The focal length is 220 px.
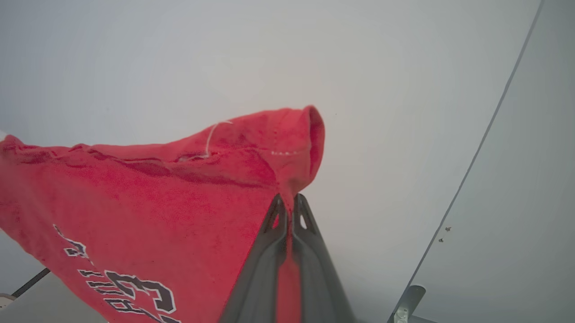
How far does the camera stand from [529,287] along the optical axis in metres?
0.491

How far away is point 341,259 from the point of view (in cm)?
53.0
